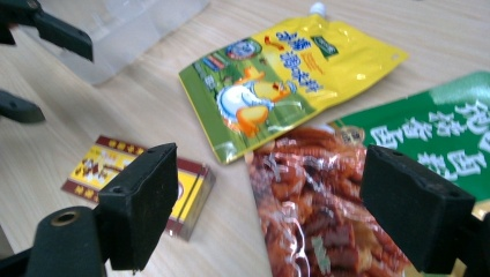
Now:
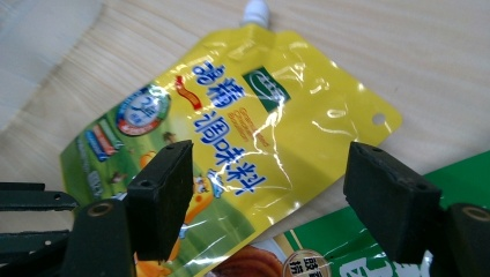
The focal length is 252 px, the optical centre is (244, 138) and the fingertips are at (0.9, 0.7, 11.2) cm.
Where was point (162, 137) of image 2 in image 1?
[258, 61]
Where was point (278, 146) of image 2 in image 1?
[331, 73]
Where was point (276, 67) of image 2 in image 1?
[330, 37]
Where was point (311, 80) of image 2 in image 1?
[352, 44]
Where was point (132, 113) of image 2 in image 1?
[236, 50]
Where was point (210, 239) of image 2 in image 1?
[287, 114]
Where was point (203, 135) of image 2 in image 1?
[285, 63]
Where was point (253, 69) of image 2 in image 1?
[316, 36]
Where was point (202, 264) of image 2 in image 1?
[280, 129]
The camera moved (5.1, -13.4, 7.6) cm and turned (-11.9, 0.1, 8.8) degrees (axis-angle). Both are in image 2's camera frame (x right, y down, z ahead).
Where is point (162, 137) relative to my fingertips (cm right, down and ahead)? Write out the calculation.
Match in image 1: (258, 61)
Lens distortion: small
Corrected for the turn = (258, 61) rotated by (11.9, -0.1, -8.8) degrees = (242, -2)
Disparity in y = -2 - 137 = -139 px
Pixels from centre = -2 - 138 = -140 px
Depth = (focal length * move down - pixels from centre * move ahead) / disparity = (252 * (-13.4) - (-140) * 7.6) / (-139) = (-3376.8 - (-1064)) / (-139) = -2312.8 / (-139) = 16.6 cm
Right of the camera = (x - centre x) * depth / focal length = (162 - 244) * 16.6 / 252 = -5.4 cm
Down from the camera = (y - centre y) * depth / focal length = (137 - 138) * 16.6 / 252 = -0.1 cm
From the fingertips = (right, down, depth) - fingertips = (-5.4, -0.1, 16.6) - (0.9, 0.7, 11.2) = (-6.3, -0.8, 5.4) cm
Between the fingers? no
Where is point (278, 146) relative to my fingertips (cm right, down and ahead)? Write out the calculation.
Match in image 1: (331, 73)
Lens distortion: small
Corrected for the turn = (331, 73) rotated by (11.9, -0.1, -8.8) degrees = (322, -1)
Disparity in y = -1 - 146 = -147 px
Pixels from centre = -1 - 138 = -139 px
Depth = (focal length * move down - pixels from centre * move ahead) / disparity = (252 * (-13.4) - (-139) * 7.6) / (-147) = (-3376.8 - (-1056.4)) / (-147) = -2320.4 / (-147) = 15.8 cm
Right of the camera = (x - centre x) * depth / focal length = (278 - 244) * 15.8 / 252 = 2.1 cm
Down from the camera = (y - centre y) * depth / focal length = (146 - 138) * 15.8 / 252 = 0.5 cm
From the fingertips = (right, down, depth) - fingertips = (2.1, 0.5, 15.8) - (0.9, 0.7, 11.2) = (1.2, -0.2, 4.6) cm
Between the fingers? no
